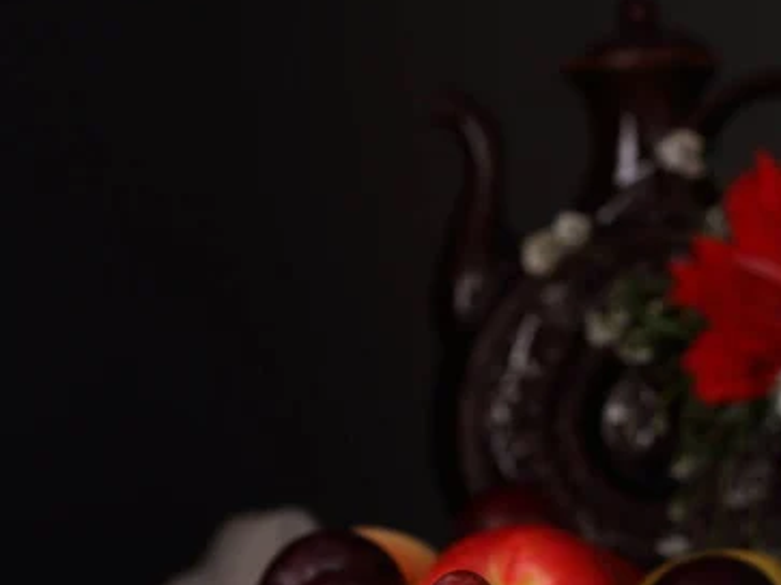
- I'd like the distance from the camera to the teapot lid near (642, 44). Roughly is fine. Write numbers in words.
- one hundred fifty-three centimetres
